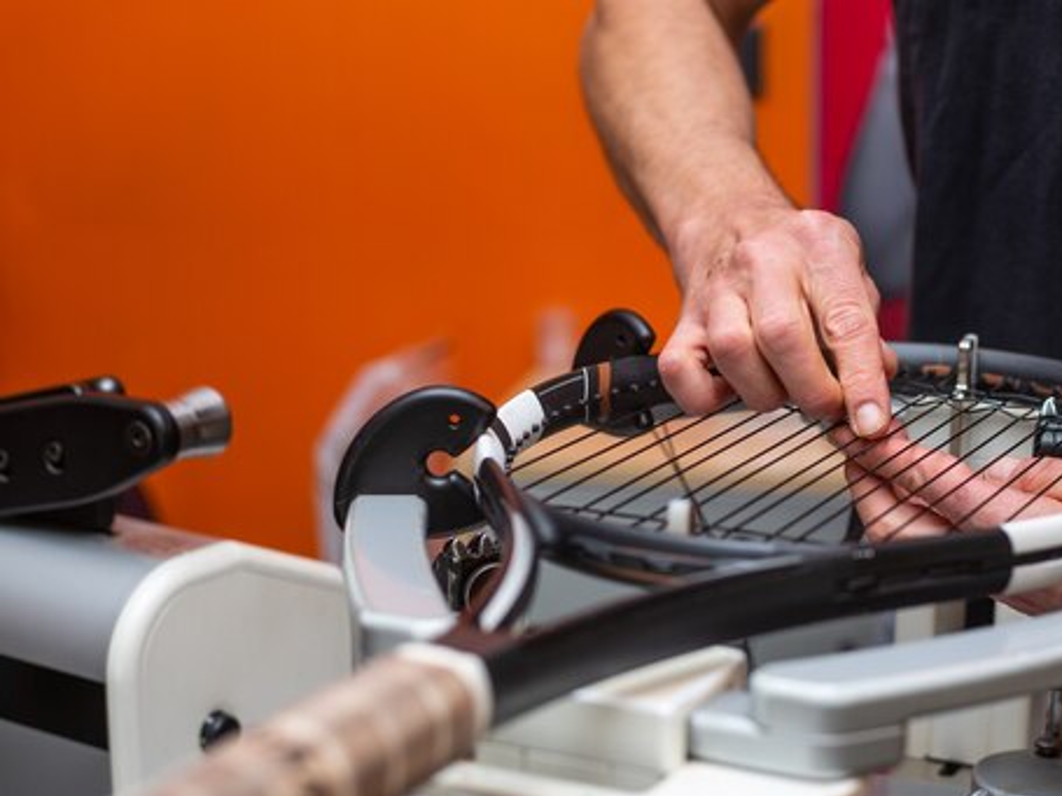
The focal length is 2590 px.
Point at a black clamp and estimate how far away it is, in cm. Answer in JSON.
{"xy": [414, 451], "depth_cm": 99.7}
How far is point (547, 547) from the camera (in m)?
0.881
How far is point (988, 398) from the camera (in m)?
1.151
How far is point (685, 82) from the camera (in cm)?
138.4
